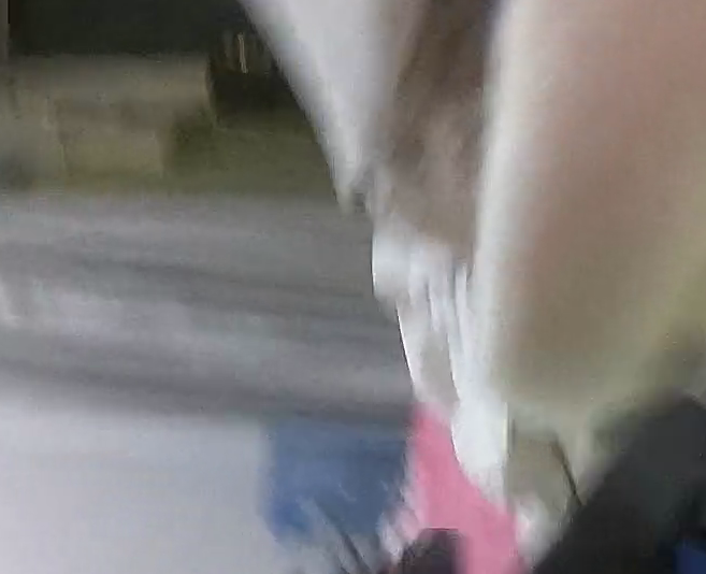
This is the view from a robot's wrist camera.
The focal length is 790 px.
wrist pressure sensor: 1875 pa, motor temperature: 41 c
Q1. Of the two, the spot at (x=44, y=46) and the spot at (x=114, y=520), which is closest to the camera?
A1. The spot at (x=114, y=520)

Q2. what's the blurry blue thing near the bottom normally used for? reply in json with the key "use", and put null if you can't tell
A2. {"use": null}

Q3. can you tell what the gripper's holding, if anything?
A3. can't tell, too blurry

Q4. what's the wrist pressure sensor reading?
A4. 1875 pa

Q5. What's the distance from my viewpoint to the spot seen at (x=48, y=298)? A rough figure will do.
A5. 182cm

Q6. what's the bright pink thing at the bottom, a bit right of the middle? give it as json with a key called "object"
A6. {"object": "unclear, a blurry flat pink patch"}

